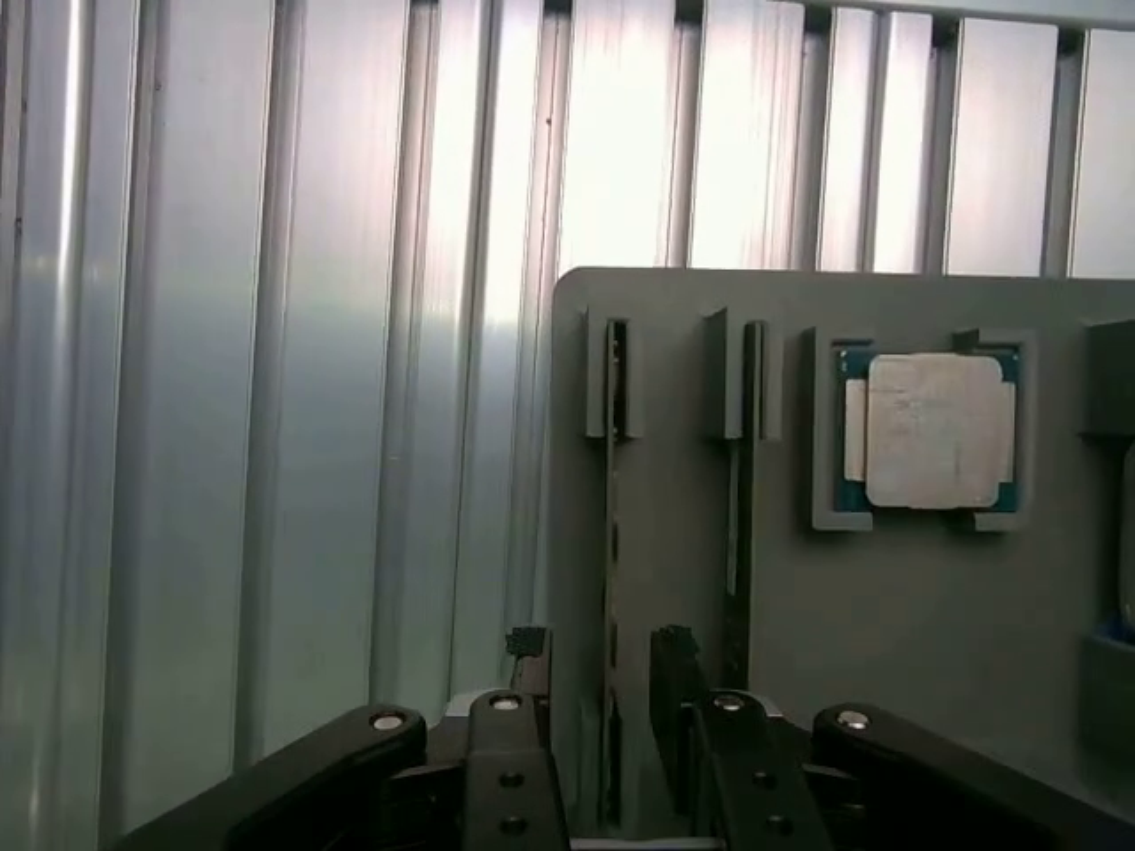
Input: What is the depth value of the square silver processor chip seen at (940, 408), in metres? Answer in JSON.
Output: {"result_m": 0.192}
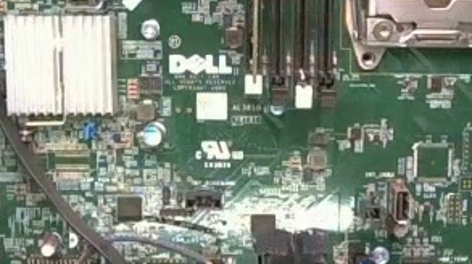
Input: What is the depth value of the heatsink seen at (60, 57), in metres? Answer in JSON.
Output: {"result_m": 0.262}
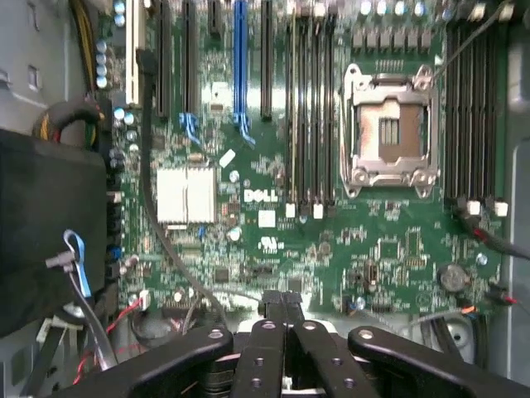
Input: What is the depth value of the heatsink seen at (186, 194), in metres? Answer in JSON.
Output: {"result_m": 0.253}
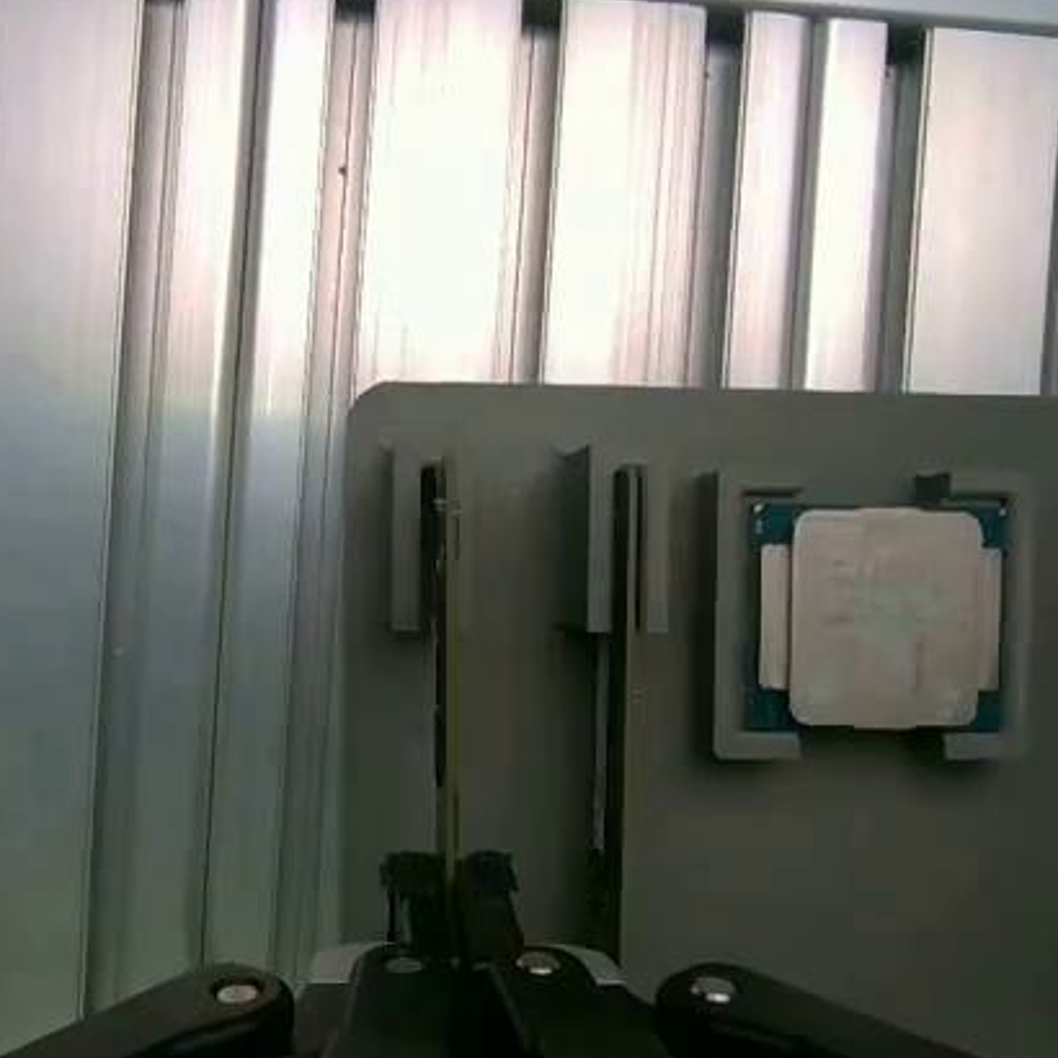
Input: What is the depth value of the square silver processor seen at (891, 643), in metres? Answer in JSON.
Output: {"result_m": 0.198}
